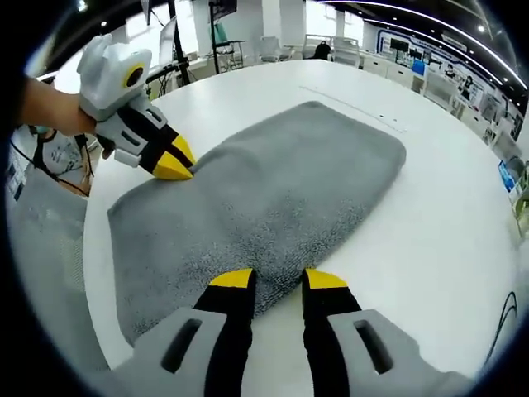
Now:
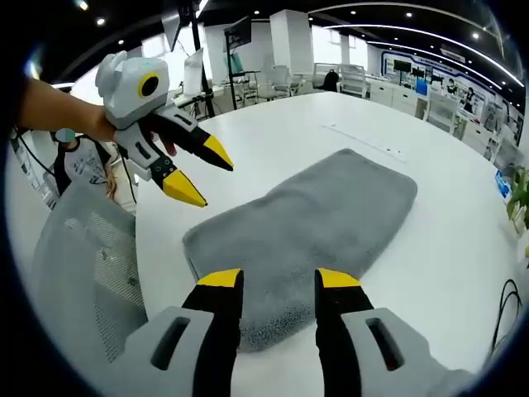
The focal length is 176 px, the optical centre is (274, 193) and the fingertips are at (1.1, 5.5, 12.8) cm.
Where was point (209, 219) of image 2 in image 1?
[138, 186]
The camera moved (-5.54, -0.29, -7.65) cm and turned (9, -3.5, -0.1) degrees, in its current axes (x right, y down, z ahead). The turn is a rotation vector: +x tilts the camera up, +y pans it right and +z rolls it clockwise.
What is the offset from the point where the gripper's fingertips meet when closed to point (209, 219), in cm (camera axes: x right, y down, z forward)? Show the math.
In image 1: (138, 186)
Lens distortion: too large to triangulate
Depth ≈ 24.4 cm
Right of the camera ≈ -9.5 cm
Down from the camera ≈ 3.9 cm
Offset = (right, down, depth) - fingertips = (-9.5, 3.9, 24.4) - (1.1, 5.5, 12.8) = (-10.6, -1.6, 11.6) cm
Between the fingers? no
